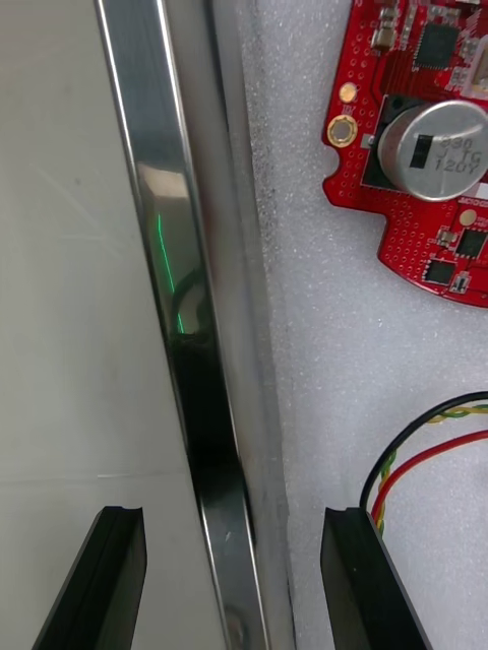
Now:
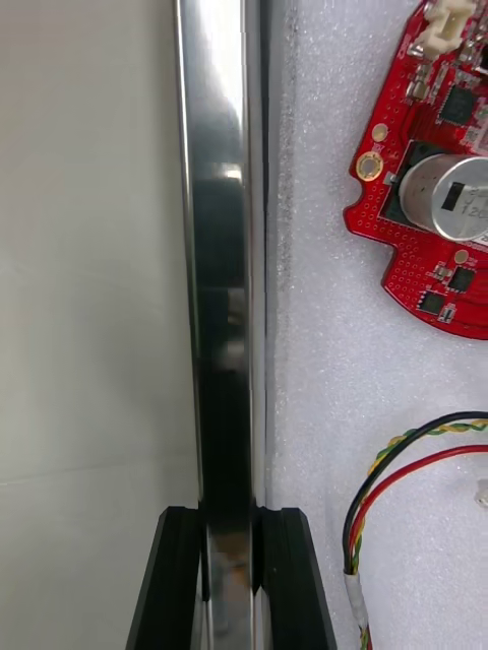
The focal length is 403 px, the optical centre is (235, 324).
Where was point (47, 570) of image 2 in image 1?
[151, 566]
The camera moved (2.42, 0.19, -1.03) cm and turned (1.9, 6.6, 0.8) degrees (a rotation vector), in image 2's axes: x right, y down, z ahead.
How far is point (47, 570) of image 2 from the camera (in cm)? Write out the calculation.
In image 1: (151, 566)
Lens distortion: small
Corrected for the turn = (151, 566) rotated by (-1.9, -6.6, -0.8) degrees = (102, 594)
Shift in x = 102 - 47 = 55 px
Pixels from centre = 102 - 235 = -133 px
Depth = (focal length · move right - pixels from centre · move ahead) / shift = (403 · 2.42 - (-133) · (-1.03)) / 55 = (975.26 - 136.99) / 55 = 838.27 / 55 = 15.2 cm
